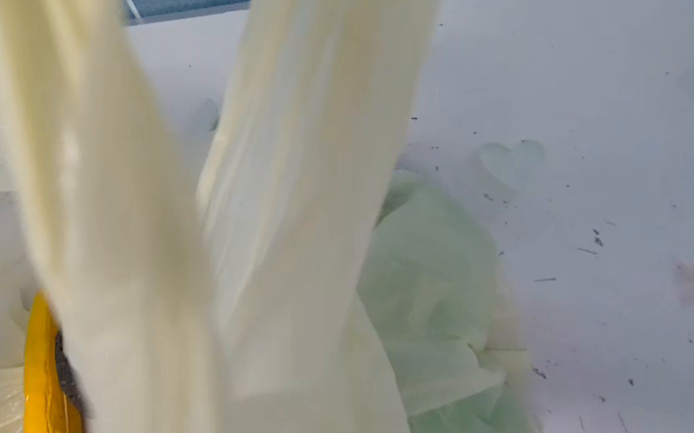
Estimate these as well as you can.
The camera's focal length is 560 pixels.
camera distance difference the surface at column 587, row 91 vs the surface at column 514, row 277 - 51 millimetres
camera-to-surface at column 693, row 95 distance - 367 millimetres
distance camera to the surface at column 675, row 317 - 310 millimetres
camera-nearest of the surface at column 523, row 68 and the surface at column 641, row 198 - The surface at column 641, row 198
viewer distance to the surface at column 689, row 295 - 314 millimetres
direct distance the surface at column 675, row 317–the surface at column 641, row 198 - 61 millimetres
